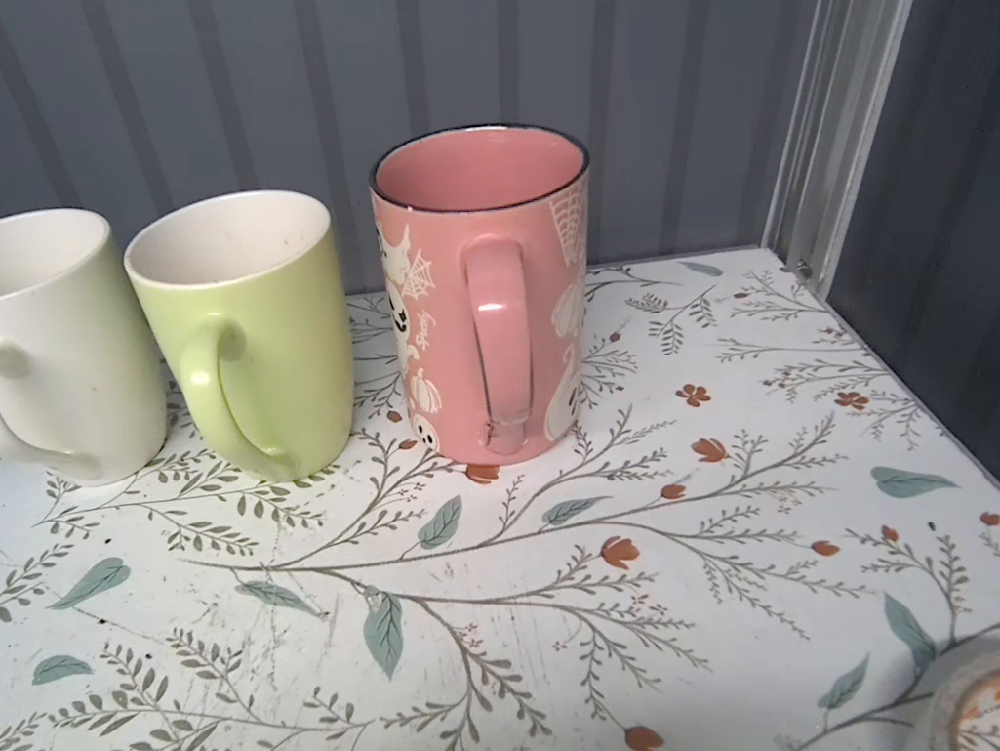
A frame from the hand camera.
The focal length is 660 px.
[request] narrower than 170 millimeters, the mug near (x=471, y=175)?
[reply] Yes.
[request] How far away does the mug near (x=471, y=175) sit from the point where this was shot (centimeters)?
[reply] Depth: 28.7 centimeters.
